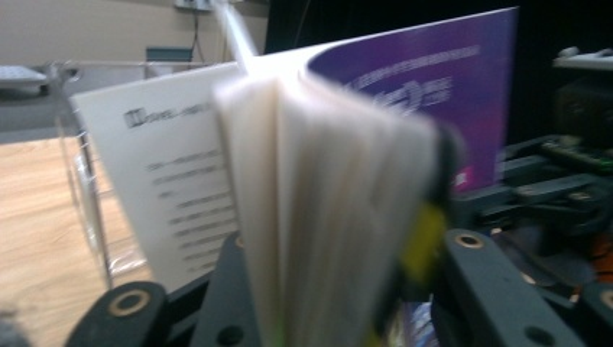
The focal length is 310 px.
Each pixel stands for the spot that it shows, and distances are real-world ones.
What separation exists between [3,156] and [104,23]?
3.520 feet

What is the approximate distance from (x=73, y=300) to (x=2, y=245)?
0.09 m

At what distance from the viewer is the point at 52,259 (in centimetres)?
26.7

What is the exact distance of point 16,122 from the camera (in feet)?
4.31

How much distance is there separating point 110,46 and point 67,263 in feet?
4.13

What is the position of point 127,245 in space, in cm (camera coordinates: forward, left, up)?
(29.6, 17.0, -6.8)

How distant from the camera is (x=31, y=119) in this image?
1358mm

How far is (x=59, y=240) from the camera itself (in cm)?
28.3

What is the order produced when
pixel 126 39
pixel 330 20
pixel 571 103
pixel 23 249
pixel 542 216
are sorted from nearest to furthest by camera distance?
pixel 542 216 → pixel 571 103 → pixel 23 249 → pixel 126 39 → pixel 330 20

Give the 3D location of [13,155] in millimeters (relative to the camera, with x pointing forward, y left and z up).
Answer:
(361, 340, 21)

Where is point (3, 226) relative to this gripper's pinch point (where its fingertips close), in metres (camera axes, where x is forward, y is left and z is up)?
(0.168, 0.284, -0.040)

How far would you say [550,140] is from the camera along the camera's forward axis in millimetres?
207

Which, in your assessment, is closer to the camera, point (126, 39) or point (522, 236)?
point (522, 236)

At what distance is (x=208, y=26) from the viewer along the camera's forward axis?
1.42m

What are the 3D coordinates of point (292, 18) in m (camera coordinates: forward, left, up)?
(1.421, 0.064, 0.708)

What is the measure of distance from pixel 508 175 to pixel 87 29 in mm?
1449

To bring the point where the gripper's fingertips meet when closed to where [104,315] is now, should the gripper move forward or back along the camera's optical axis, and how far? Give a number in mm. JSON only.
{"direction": "back", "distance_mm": 61}

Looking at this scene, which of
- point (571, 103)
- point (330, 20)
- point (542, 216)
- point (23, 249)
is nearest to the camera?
point (542, 216)

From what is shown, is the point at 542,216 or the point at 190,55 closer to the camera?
the point at 542,216

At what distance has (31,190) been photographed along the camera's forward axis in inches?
12.79

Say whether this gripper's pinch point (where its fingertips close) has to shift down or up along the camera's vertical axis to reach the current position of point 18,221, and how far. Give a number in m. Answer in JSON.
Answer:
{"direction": "down", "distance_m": 0.037}

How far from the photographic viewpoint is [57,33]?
1.11m

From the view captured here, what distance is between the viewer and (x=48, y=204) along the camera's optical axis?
1.028 ft

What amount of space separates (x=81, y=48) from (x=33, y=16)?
0.15 m

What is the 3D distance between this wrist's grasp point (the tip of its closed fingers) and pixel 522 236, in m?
0.15

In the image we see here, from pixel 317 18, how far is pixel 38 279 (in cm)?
141.0
